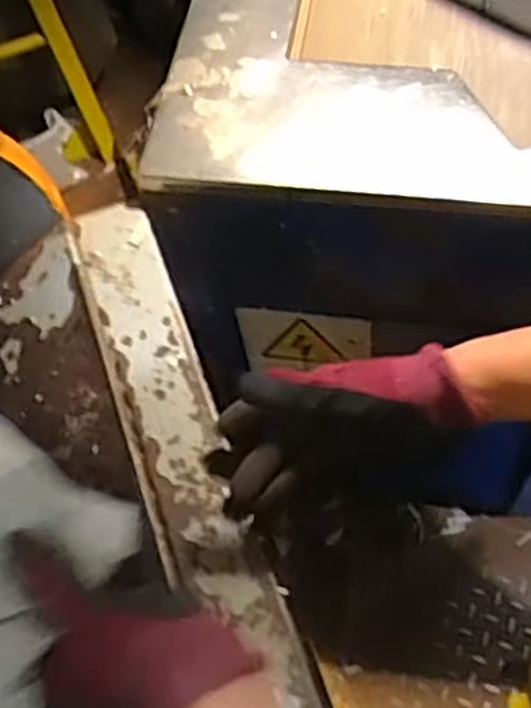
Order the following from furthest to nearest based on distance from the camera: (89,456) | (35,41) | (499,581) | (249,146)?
(35,41) > (499,581) > (249,146) > (89,456)

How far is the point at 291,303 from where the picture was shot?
0.83 m

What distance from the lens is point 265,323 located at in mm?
875

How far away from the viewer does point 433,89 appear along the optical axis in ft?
2.28

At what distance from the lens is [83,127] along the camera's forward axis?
176.1 centimetres

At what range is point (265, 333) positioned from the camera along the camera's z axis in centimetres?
88.9

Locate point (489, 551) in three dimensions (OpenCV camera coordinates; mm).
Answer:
(380, 331, 1344)

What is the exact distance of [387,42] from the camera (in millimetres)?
803

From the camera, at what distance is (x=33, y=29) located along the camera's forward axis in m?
1.50

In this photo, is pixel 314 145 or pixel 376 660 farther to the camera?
pixel 376 660

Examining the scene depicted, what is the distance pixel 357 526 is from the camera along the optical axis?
4.472 feet

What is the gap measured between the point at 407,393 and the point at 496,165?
0.886 feet

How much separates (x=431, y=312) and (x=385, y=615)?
69.8cm

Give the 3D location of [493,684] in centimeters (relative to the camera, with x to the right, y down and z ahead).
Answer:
(35.9, 51.1, 126.6)

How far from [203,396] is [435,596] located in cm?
86.3

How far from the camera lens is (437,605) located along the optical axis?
1.31 metres

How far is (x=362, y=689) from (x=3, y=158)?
1.01m

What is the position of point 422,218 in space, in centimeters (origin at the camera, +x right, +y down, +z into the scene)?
(13.4, -11.6, 65.8)

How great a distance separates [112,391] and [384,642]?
0.86 m

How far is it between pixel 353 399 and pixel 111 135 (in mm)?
1440

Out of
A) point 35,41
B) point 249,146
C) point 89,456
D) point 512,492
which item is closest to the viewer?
point 89,456

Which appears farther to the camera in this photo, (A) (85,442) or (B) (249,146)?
(B) (249,146)

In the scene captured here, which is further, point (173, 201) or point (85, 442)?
point (173, 201)
